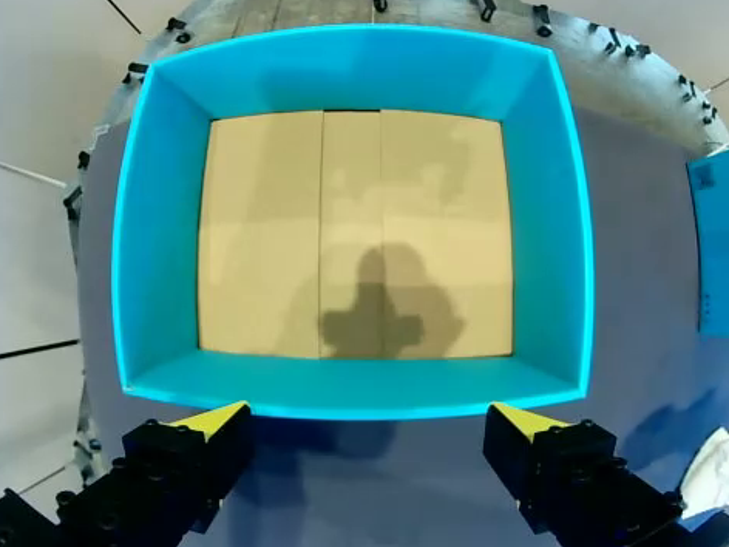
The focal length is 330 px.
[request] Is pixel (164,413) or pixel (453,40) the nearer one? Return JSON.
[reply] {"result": "pixel (453,40)"}
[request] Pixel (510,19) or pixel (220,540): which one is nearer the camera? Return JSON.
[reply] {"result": "pixel (220,540)"}
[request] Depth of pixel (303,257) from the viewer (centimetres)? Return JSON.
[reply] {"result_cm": 34.2}
